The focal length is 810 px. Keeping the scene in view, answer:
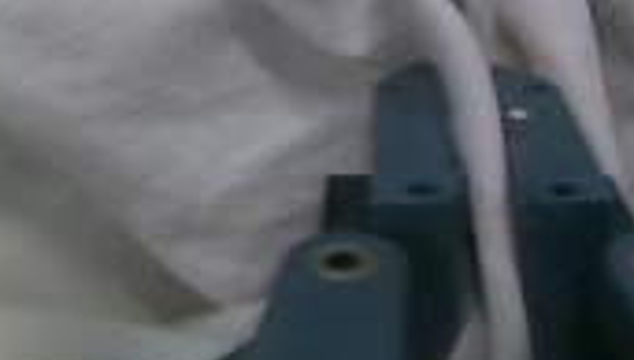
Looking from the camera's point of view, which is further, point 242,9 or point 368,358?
point 242,9

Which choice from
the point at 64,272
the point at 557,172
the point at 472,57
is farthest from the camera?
the point at 64,272

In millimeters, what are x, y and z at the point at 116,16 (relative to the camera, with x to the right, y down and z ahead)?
(-32, -27, 132)

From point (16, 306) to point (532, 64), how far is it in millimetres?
135

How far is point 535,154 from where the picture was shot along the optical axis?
86mm

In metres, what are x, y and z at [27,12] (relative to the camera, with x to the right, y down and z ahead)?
(-0.048, -0.028, 0.138)

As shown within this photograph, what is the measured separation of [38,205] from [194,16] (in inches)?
3.70

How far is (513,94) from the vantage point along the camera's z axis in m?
0.10

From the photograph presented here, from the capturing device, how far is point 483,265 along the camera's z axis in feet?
0.28

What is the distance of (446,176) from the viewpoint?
83 millimetres

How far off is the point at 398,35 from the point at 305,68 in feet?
0.05

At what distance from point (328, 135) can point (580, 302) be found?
0.05 meters

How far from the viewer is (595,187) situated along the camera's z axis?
3.09 inches

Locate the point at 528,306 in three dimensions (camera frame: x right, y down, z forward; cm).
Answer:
(2.1, 1.3, 8.2)

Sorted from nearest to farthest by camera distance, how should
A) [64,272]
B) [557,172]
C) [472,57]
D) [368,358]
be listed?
[368,358], [557,172], [472,57], [64,272]

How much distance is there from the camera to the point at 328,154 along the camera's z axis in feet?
0.39

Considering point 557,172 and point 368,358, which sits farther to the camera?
point 557,172

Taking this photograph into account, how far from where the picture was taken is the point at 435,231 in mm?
79

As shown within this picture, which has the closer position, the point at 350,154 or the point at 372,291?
the point at 372,291

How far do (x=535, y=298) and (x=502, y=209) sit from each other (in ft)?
0.04

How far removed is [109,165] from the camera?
12.9 centimetres

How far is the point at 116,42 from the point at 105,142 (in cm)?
1.6

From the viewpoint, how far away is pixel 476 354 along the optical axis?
0.09 meters
